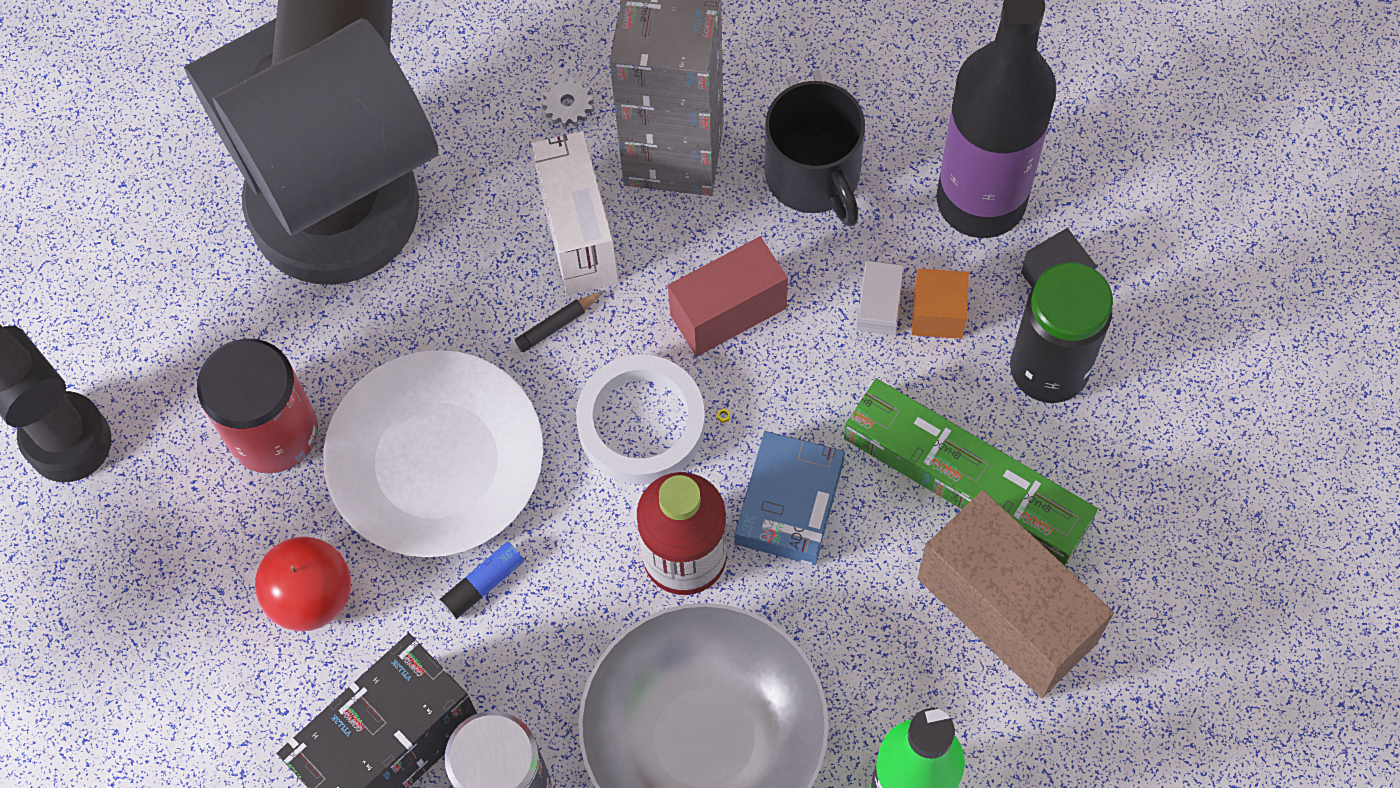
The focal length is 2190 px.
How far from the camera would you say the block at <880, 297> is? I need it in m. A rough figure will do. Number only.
1.8
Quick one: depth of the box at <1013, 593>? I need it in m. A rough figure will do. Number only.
1.6
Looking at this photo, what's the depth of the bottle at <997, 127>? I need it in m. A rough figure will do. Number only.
1.6
